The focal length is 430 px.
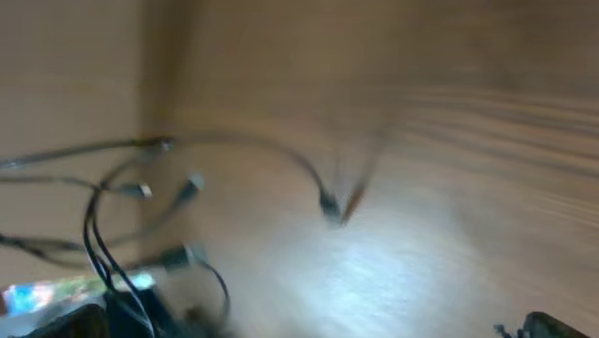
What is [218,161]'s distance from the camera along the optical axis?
579 mm

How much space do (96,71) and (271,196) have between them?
24.37 inches

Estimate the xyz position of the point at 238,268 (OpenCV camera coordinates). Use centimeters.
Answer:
(-7.7, 12.6, 54.4)

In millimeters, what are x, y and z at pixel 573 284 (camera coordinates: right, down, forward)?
(144, 61, 217)

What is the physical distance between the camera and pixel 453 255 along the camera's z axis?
278mm

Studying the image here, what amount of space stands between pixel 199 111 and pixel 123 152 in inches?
15.79

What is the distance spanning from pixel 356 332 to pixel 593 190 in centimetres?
22.2

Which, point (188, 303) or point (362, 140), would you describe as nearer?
point (362, 140)

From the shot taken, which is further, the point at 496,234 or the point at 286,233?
the point at 286,233

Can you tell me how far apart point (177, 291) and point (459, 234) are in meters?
0.590

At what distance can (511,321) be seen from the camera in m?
0.246

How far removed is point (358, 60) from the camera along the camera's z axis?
34.5cm

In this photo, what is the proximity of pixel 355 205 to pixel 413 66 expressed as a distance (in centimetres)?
12.1

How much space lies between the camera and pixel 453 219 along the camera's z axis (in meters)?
0.277

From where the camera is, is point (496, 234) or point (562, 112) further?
point (496, 234)

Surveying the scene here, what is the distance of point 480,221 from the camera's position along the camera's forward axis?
0.260 meters

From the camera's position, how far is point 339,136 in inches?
14.48

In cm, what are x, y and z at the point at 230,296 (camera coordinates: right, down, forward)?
(-9.0, 16.8, 56.6)

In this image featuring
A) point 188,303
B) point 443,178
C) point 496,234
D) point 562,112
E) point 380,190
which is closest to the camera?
point 562,112

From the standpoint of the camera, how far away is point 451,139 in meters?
0.275

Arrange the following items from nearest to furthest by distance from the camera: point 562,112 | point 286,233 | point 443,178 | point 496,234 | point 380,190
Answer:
point 562,112 < point 496,234 < point 443,178 < point 380,190 < point 286,233

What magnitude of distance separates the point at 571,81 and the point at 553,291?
112mm

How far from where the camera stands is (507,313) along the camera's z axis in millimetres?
247
